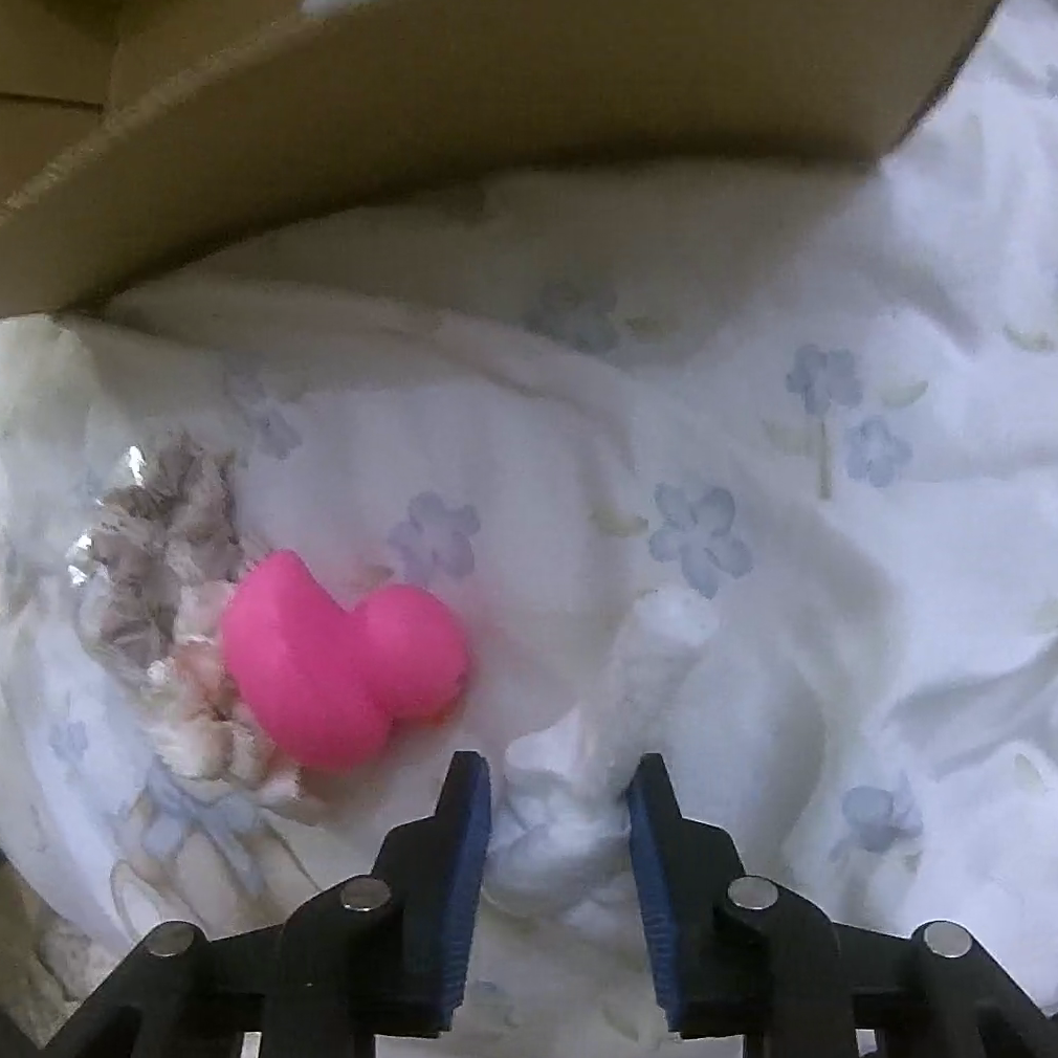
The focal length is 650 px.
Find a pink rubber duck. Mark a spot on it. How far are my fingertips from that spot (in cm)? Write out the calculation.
Where the fingertips would meet: at (565, 788), depth ≈ 12.9 cm
Pink rubber duck: at (329, 677), depth ≈ 11.5 cm
Ahead = object depth − fingertip depth = 11.5 − 12.9 = -1.4 cm
Right of the fingertips ≈ -4.4 cm
Down from the fingertips ≈ -2.4 cm
Straight-line distance = √(ahead² + right² + down²) = √((-1.4)² + (-4.4)² + (-2.4)²) = 5.2 cm
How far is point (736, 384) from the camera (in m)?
0.122
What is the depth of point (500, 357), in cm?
13.5
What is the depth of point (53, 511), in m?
0.185
